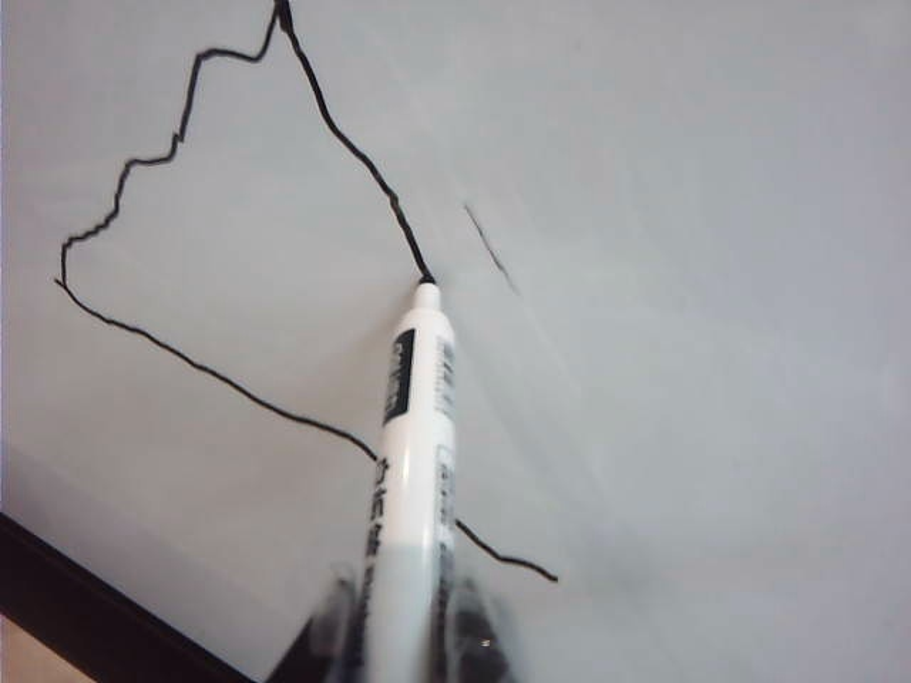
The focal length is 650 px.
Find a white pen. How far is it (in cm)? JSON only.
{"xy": [396, 648], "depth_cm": 8.8}
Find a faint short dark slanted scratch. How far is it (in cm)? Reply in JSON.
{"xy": [466, 207], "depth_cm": 16.5}
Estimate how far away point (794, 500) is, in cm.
15.7
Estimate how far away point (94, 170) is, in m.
0.220
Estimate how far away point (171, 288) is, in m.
0.226
